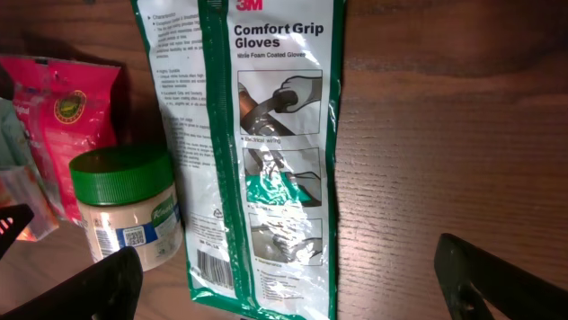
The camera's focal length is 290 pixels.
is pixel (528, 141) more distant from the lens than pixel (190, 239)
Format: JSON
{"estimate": false}
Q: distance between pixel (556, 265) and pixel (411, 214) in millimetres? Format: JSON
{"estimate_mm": 80}
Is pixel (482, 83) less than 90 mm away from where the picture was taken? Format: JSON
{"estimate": false}
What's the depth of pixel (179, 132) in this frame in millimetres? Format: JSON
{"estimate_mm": 213}
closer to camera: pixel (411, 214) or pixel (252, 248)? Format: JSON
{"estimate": "pixel (411, 214)"}
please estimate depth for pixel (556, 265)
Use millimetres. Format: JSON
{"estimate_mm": 166}
